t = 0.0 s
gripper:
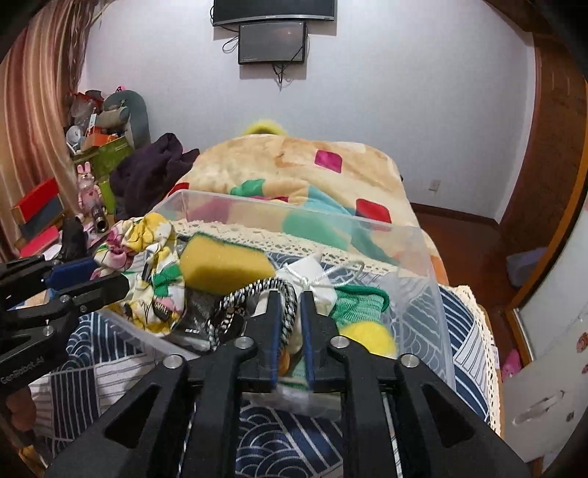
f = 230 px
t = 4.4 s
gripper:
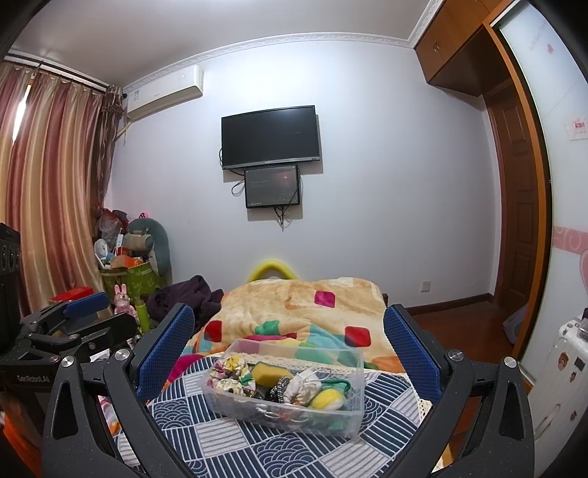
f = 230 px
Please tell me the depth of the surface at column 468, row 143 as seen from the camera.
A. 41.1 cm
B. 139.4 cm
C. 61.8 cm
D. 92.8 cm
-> B.
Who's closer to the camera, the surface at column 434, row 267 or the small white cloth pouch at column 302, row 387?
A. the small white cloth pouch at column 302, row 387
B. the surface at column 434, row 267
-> A.
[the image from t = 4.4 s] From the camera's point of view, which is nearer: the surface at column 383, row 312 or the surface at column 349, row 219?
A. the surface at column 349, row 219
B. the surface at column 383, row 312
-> B.
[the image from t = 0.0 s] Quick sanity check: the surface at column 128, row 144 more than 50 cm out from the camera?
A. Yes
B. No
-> A.
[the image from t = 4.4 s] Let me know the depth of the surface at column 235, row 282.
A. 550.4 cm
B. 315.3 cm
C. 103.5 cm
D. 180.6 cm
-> D.
